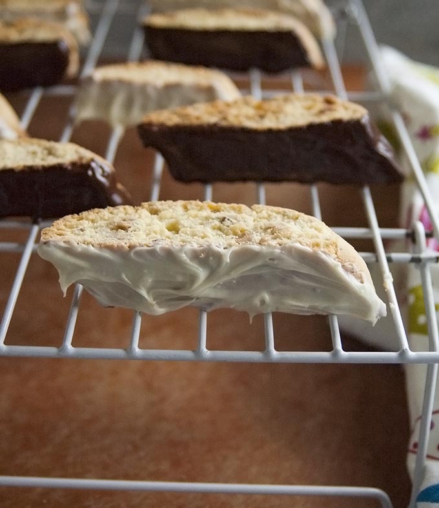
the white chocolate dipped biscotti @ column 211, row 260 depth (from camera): 35.9 cm
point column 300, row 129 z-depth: 42.6 cm
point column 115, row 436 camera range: 42.1 cm
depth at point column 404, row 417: 42.9 cm
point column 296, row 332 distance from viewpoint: 46.0 cm
